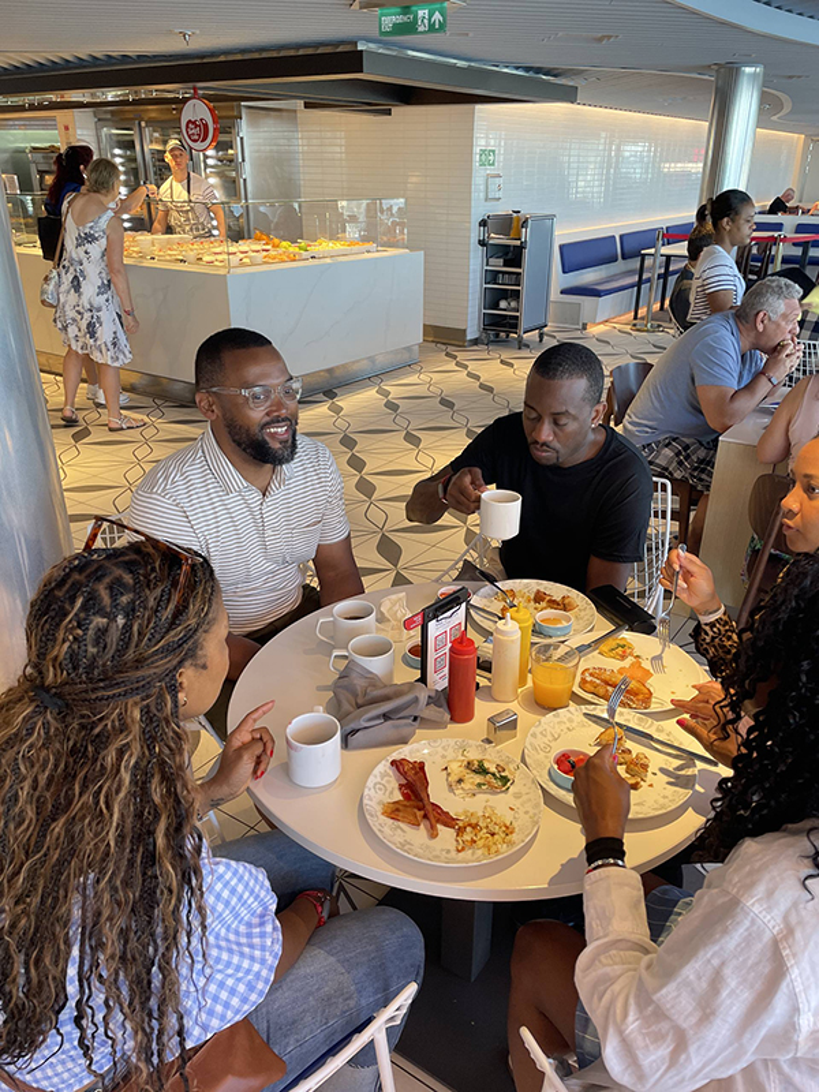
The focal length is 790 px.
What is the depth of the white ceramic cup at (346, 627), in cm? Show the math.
Edge pixels: (316, 624), (376, 624)
Real span ≈ 13.7 cm
Span in pixels = 376 - 316 = 60 px
Distance from the camera = focal length × real span / span in pixels = 790 × 13.7 / 60 = 180.4 cm
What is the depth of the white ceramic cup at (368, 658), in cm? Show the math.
Edge pixels: (329, 659), (394, 659)
Real span ≈ 13.7 cm
Span in pixels = 394 - 329 = 65 px
Distance from the camera = focal length × real span / span in pixels = 790 × 13.7 / 65 = 166.5 cm
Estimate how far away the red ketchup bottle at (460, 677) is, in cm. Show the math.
Edge pixels: (464, 632), (460, 723)
Real span ≈ 18.1 cm
Span in pixels = √((464 - 460)² + (723 - 632)²) = 91 px
Distance from the camera = focal length × real span / span in pixels = 790 × 18.1 / 91 = 157.1 cm
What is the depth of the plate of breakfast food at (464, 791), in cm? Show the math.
Edge pixels: (361, 802), (542, 802)
Real span ≈ 31.5 cm
Span in pixels = 542 - 361 = 181 px
Distance from the camera = focal length × real span / span in pixels = 790 × 31.5 / 181 = 137.5 cm
